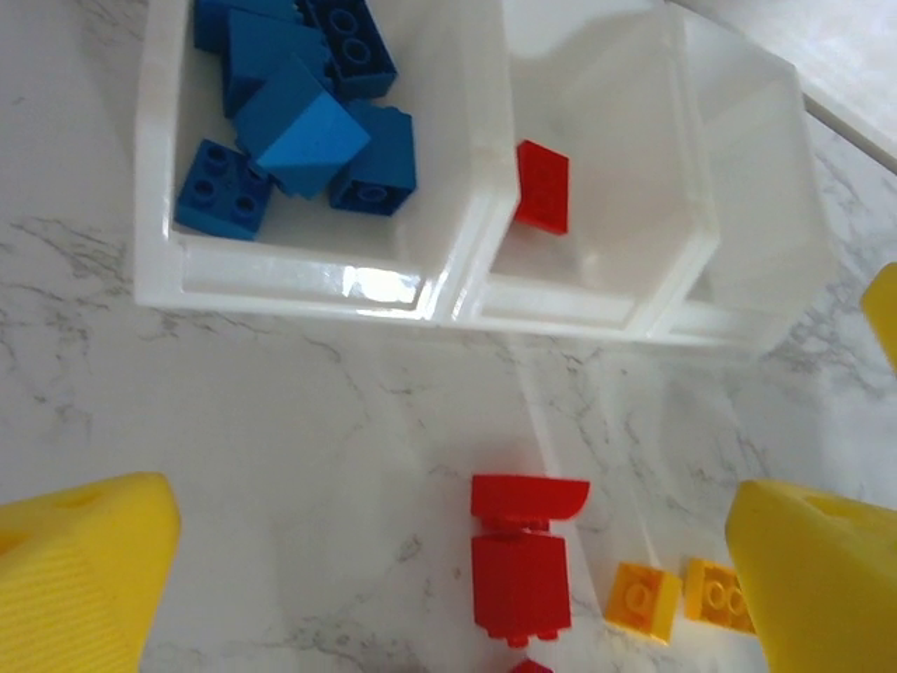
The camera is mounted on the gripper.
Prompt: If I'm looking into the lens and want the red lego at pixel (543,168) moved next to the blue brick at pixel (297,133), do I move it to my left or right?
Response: Right

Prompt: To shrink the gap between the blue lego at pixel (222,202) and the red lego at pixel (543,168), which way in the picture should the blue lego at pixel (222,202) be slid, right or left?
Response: Right

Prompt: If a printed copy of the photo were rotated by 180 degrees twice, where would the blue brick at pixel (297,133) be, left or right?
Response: Left

